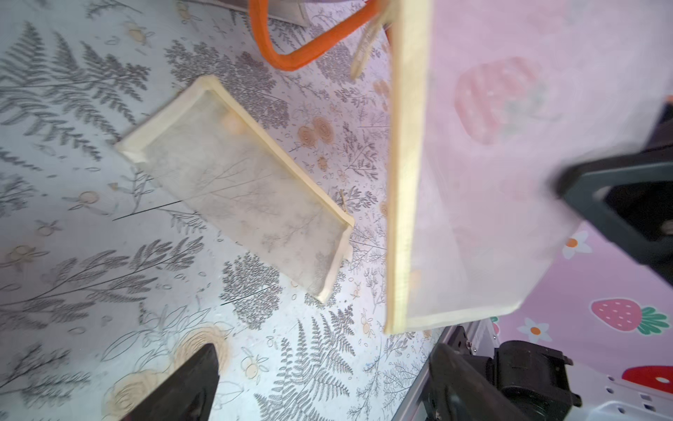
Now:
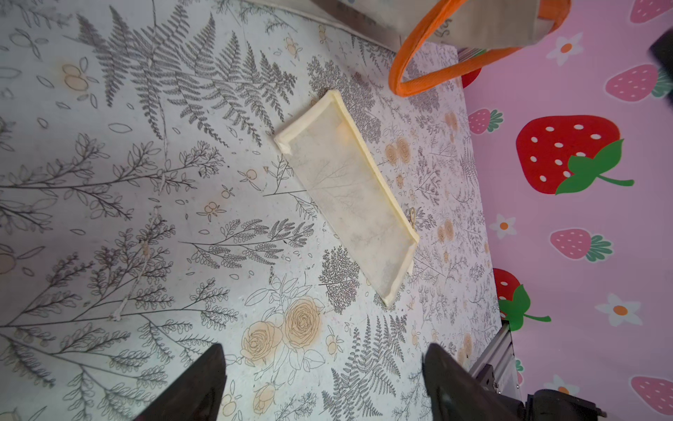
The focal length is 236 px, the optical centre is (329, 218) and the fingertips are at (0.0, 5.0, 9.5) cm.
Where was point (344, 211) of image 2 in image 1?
[246, 213]
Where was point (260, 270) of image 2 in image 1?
[122, 312]
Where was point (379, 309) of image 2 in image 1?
[314, 308]
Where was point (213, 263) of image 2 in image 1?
[35, 323]
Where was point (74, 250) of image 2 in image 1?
out of view
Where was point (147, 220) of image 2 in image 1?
out of view
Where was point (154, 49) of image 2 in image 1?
out of view
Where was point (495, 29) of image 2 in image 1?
out of view
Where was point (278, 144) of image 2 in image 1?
[123, 153]
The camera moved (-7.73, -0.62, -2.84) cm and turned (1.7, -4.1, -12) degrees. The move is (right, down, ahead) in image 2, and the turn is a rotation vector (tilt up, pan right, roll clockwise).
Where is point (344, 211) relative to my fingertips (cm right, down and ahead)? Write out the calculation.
Match in image 1: (246, 213)
Lens distortion: small
Corrected for the turn = (246, 213) rotated by (-1.7, 4.1, 12) degrees = (267, 205)
Disparity in x = 267 - 344 = -77 px
Pixels from centre = 267 - 329 = -62 px
Depth = (focal length × move right - pixels from centre × move ahead) / disparity = (236 × (-7.73) - (-62) × (-2.84)) / (-77) = (-1824.28 - 176.08) / (-77) = -2000.36 / (-77) = 26.0 cm
Right of the camera = (x - centre x) × depth / focal length = (344 - 329) × 26.0 / 236 = 1.7 cm
Down from the camera = (y - centre y) × depth / focal length = (211 - 218) × 26.0 / 236 = -0.8 cm
From the fingertips = (right, down, depth) - fingertips = (1.7, -0.8, 26.0) - (0.0, 5.0, 9.5) = (1.7, -5.8, 16.5) cm
Would closing now pinch that exact spot? no
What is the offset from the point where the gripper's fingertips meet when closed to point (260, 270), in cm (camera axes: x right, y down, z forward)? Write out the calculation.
Match in image 1: (122, 312)
Lens distortion: small
Corrected for the turn = (122, 312) rotated by (-1.7, 4.1, 12) degrees = (134, 273)
Disparity in x = 134 - 260 = -126 px
Pixels from centre = 134 - 329 = -195 px
Depth = (focal length × move right - pixels from centre × move ahead) / disparity = (236 × (-7.73) - (-195) × (-2.84)) / (-126) = (-1824.28 - 553.8) / (-126) = -2378.08 / (-126) = 18.9 cm
Right of the camera ≈ -5.5 cm
Down from the camera ≈ 3.9 cm
From the fingertips = (right, down, depth) - fingertips = (-5.5, 3.9, 18.9) - (0.0, 5.0, 9.5) = (-5.5, -1.1, 9.4) cm
Would closing now pinch that exact spot? no
